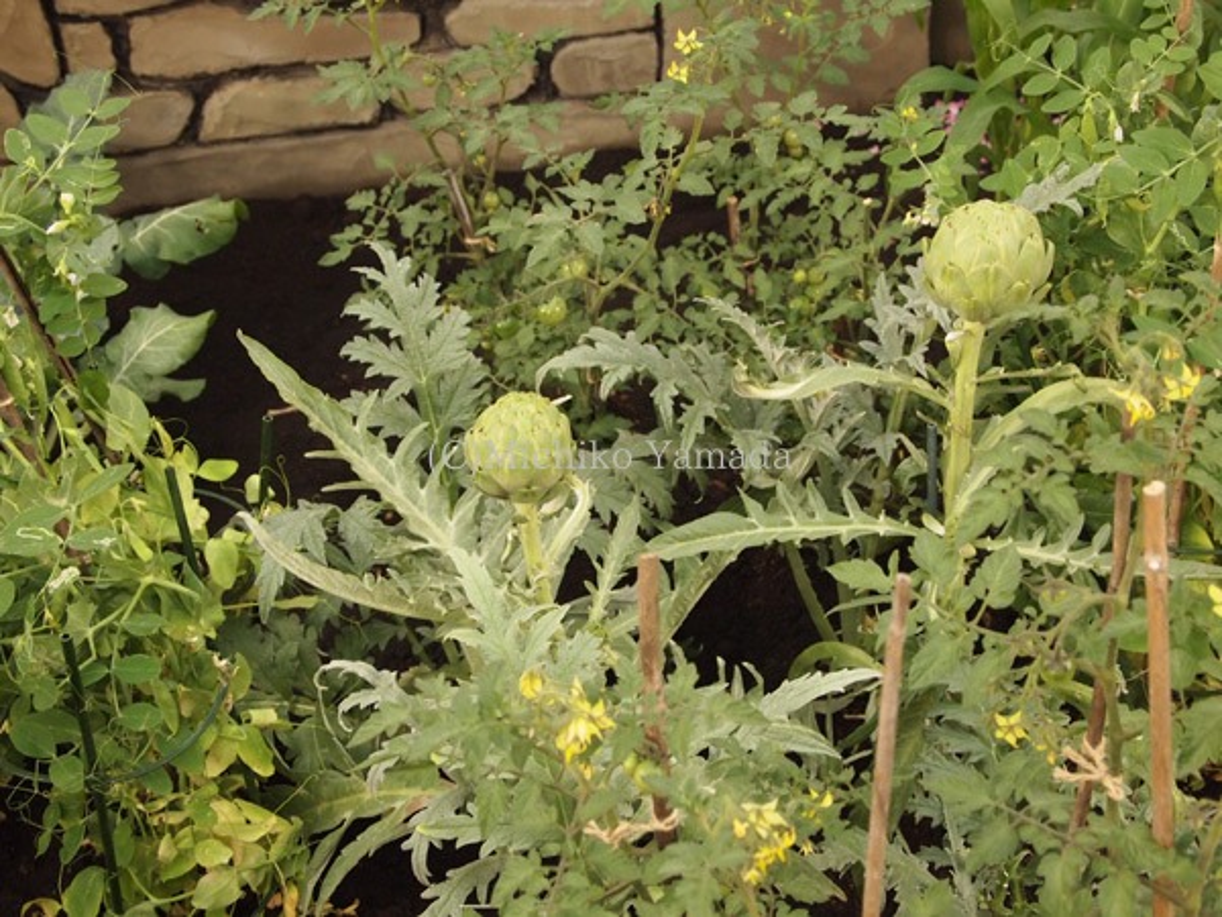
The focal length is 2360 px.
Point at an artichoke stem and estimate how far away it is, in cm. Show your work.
Pixel: (962, 418)
Edges: (948, 534), (972, 322)
Apparent size = √((972 − 948)² + (534 − 322)²) = 213 px
True size ≈ 17.5 cm
Depth = focal length × true size ÷ apparent size = 2360 × 17.5 ÷ 213 = 193.9 cm
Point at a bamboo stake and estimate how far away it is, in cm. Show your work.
Pixel: (654, 679)
Edges: (646, 555), (664, 846)
Apparent size = √((664 − 646)² + (846 − 555)²) = 292 px
True size ≈ 18.3 cm
Depth = focal length × true size ÷ apparent size = 2360 × 18.3 ÷ 292 = 147.9 cm
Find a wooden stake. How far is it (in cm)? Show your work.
Pixel: (1106, 618)
Edges: (1074, 830), (1127, 418)
Apparent size = √((1127 − 1074)² + (830 − 418)²) = 415 px
True size ≈ 26.6 cm
Depth = focal length × true size ÷ apparent size = 2360 × 26.6 ÷ 415 = 151.3 cm
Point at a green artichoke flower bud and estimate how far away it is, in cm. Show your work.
Pixel: (988, 261)
Edges: (925, 282), (1045, 241)
Apparent size = √((1045 − 925)² + (282 − 241)²) = 127 px
True size ≈ 9.8 cm
Depth = focal length × true size ÷ apparent size = 2360 × 9.8 ÷ 127 = 182.1 cm
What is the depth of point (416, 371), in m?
2.232
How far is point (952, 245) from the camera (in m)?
1.832
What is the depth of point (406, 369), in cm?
223.6
